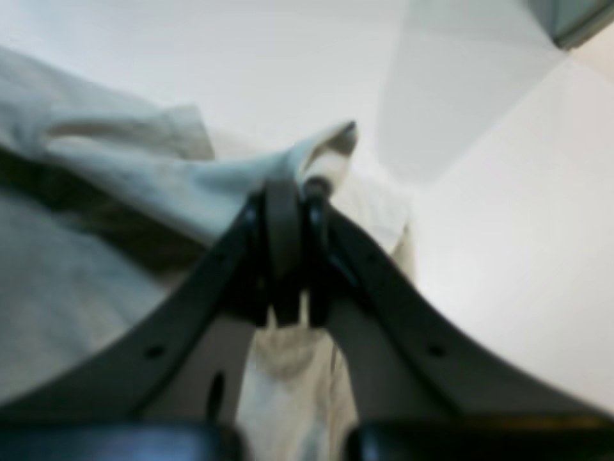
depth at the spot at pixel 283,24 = 27.0 cm
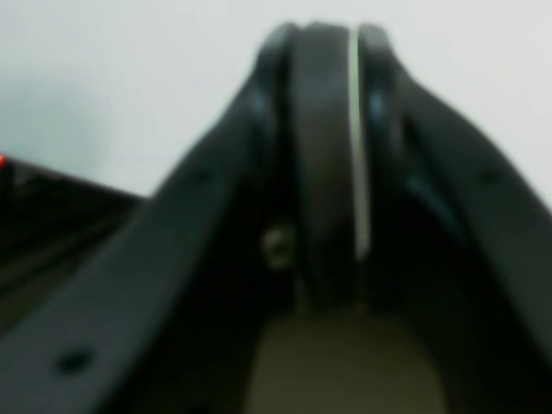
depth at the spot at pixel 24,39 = 19.4 cm
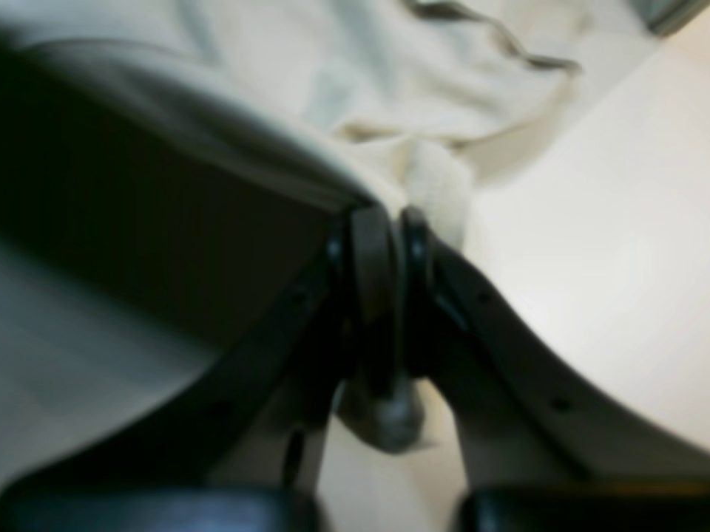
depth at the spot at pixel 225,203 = 22.0 cm
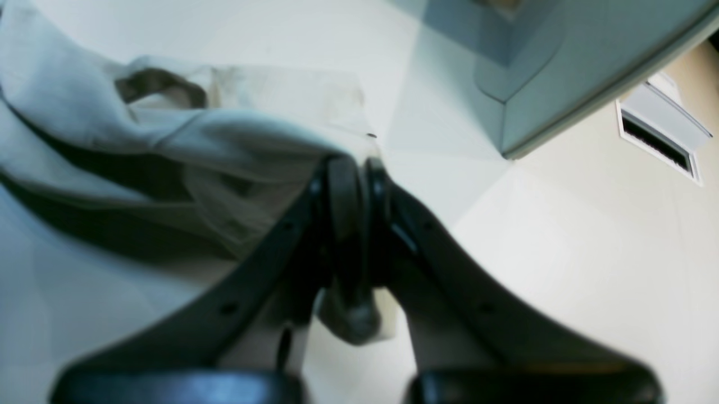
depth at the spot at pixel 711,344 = 42.5 cm
